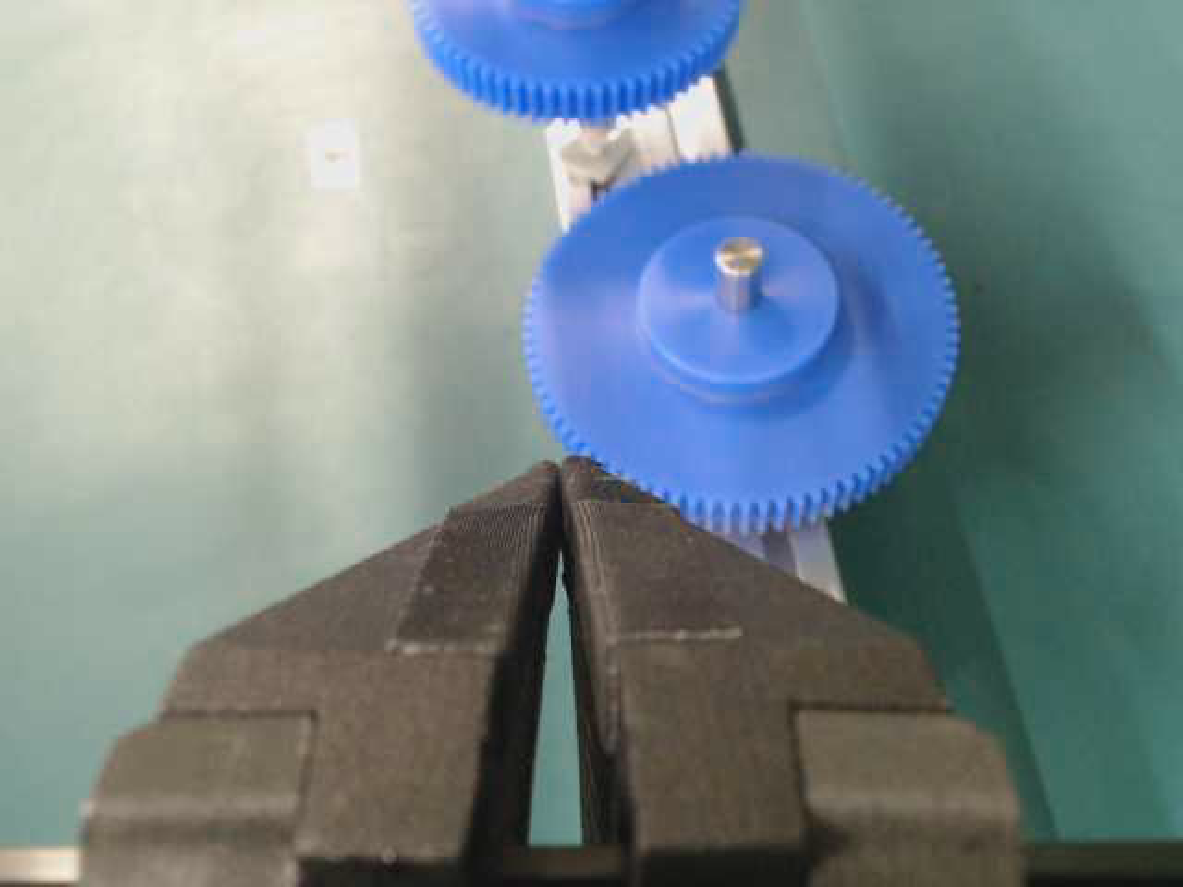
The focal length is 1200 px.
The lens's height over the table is 33.3 cm.
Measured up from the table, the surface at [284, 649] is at 26.6 cm.
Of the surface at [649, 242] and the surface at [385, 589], the surface at [649, 242] is lower.
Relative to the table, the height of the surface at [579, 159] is 3.1 cm.
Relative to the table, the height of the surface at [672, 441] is 4.7 cm.
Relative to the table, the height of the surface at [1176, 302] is 0.0 cm.
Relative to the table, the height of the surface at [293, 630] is 26.3 cm.
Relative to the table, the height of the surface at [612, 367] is 5.0 cm.
